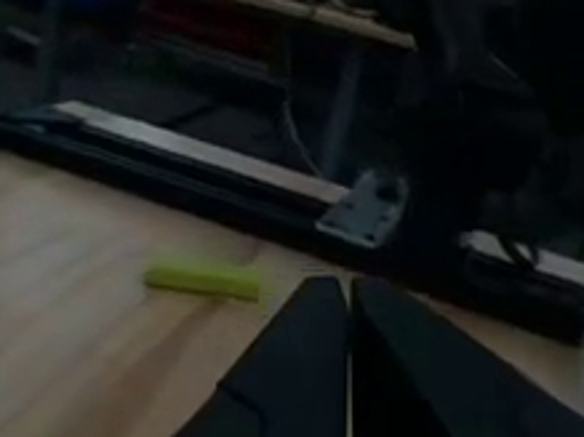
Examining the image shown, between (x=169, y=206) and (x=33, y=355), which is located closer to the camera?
(x=33, y=355)

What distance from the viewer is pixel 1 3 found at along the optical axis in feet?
12.22

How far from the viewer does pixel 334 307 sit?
93mm

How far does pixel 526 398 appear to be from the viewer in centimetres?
7.2

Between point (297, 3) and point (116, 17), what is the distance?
151.1 cm

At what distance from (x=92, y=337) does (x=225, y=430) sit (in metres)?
0.43

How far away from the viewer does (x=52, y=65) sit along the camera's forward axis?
332.8cm

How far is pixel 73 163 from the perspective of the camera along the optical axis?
0.70 meters

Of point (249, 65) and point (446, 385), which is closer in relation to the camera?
point (446, 385)

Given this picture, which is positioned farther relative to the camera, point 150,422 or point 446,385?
point 150,422

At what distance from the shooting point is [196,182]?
70.5 cm

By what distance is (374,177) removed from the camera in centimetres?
75.8

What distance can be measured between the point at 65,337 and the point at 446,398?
425 mm

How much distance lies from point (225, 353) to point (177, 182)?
0.23m

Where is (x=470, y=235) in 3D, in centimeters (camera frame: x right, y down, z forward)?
(13.4, 1.2, 65.7)

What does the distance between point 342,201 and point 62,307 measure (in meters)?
0.28

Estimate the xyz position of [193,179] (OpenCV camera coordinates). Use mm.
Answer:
(-82, -33, 715)

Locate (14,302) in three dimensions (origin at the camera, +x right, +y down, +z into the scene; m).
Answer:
(-0.159, 0.048, 0.492)

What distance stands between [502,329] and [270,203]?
205 millimetres

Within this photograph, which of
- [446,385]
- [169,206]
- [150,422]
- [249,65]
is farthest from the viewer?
[249,65]

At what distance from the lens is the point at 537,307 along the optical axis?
62.2 cm

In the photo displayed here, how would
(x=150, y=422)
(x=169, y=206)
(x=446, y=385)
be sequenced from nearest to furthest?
(x=446, y=385) < (x=150, y=422) < (x=169, y=206)

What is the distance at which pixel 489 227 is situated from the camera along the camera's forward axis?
65.1 cm
